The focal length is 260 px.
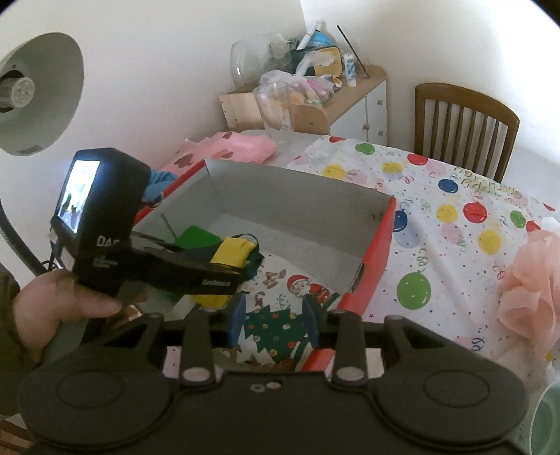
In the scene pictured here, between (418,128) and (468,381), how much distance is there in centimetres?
114.0

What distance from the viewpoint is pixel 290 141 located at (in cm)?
54.7

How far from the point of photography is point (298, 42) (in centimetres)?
80.8

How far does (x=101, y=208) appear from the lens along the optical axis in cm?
12.4

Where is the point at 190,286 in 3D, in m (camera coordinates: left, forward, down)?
(0.056, 0.167, 0.032)

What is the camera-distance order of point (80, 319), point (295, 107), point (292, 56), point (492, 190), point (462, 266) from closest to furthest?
point (80, 319)
point (462, 266)
point (492, 190)
point (295, 107)
point (292, 56)

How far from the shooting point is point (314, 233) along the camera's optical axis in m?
0.335

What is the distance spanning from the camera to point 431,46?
652 millimetres

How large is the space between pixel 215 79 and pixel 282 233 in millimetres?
577

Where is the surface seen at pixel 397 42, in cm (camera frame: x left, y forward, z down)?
(-48.4, 72.4, -77.0)

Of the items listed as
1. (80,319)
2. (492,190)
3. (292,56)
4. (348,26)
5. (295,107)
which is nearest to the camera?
(80,319)

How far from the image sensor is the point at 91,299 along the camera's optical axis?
0.128 m

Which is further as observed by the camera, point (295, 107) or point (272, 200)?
point (295, 107)

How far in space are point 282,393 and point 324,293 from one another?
206 millimetres

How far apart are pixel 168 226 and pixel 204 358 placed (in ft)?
1.049

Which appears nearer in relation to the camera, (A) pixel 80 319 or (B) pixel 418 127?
(A) pixel 80 319

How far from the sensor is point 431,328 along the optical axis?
9.18 inches

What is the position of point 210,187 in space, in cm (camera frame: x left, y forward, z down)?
(10.0, 39.4, -7.9)

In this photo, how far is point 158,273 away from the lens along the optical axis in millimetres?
156

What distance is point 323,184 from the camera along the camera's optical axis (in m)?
0.276

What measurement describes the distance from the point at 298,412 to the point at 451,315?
276mm

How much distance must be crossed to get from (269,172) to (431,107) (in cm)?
93.1

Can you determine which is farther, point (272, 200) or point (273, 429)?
point (272, 200)
